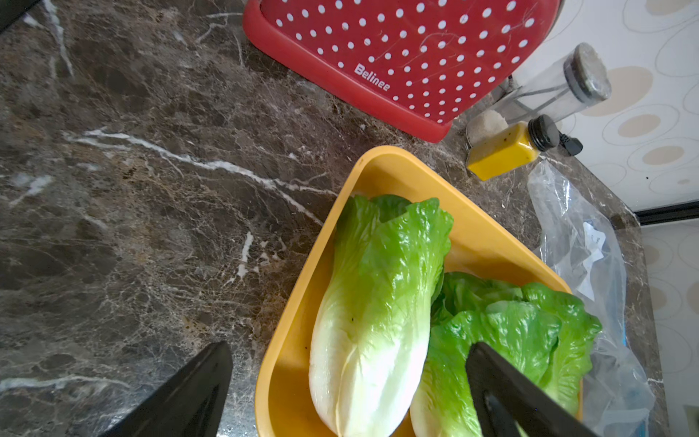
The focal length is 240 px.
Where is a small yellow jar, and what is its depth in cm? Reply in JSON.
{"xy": [510, 149], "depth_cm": 32.7}
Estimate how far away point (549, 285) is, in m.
0.29
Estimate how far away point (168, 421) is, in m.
0.07
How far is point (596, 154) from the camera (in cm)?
59.8
